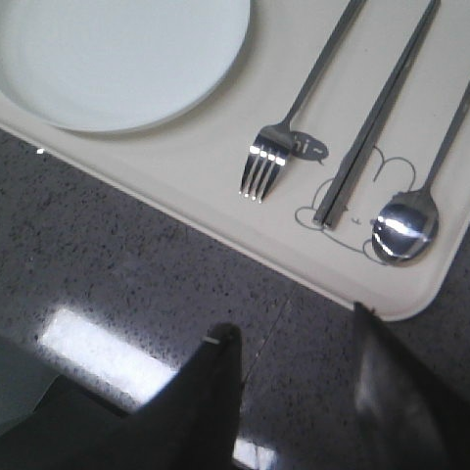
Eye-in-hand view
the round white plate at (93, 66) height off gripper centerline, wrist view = up: 5.5 cm
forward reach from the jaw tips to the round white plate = 25.1 cm
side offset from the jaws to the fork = left: 1.4 cm
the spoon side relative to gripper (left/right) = right
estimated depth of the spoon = 29.9 cm
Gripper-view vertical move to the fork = up
